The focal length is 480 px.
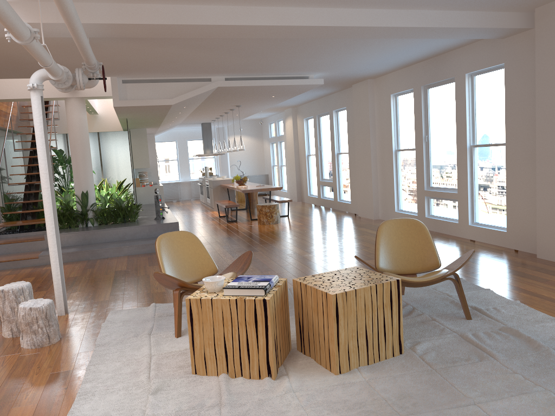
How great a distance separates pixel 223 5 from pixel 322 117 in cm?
778

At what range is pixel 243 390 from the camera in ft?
9.37

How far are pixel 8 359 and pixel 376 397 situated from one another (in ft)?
8.85

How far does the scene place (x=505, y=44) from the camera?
19.4 ft

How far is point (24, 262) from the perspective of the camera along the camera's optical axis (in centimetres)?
699

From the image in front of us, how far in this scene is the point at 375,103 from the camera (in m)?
9.20

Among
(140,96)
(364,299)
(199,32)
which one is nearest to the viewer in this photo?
(364,299)

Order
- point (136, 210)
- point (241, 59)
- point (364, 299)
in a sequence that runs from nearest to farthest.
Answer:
point (364, 299) → point (241, 59) → point (136, 210)

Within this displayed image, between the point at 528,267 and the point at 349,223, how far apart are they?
423 centimetres

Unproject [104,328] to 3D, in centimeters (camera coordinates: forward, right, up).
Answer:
(411, -148, -103)

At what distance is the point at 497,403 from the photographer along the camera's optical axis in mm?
2508

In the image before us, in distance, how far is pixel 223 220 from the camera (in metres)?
10.9

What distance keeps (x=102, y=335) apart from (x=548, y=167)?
4.88 metres

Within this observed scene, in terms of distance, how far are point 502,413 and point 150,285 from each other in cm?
401

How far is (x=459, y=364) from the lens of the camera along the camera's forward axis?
9.80 ft

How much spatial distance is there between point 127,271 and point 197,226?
3.94m

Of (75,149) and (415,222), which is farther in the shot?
(75,149)

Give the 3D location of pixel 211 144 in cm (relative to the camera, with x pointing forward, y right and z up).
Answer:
(1492, -204, 196)

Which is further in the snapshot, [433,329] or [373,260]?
[373,260]

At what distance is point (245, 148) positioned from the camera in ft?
57.0

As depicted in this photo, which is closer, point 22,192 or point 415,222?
point 415,222

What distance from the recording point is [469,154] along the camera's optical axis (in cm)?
680

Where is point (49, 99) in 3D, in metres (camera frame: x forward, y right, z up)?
(8.15, -3.87, 1.84)
